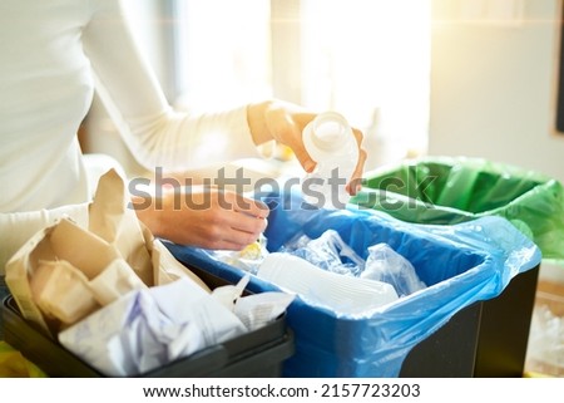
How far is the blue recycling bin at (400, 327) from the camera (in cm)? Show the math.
Edge pixels: (166, 243), (532, 268)
Real size ≈ 35.3 cm
Size in the image = sqrt((532 - 166)^2 + (268 - 243)^2) = 367 px
Focal length ≈ 720 px
Depth = focal length * real size / size in the image = 720 * 35.3 / 367 = 69.3 cm
